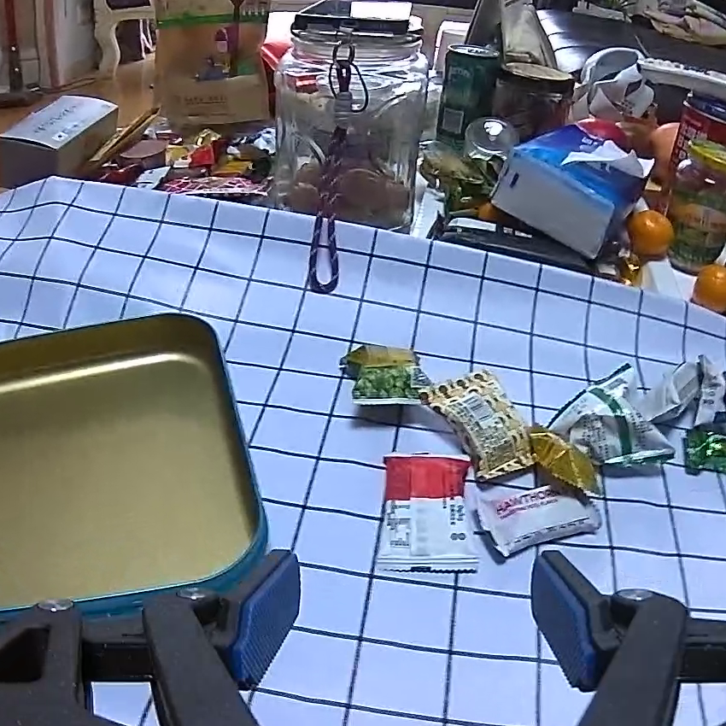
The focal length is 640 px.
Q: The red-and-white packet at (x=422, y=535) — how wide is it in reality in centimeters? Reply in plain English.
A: Looks like 4.3 cm.
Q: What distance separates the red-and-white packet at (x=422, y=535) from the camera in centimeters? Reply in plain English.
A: About 31.2 cm.
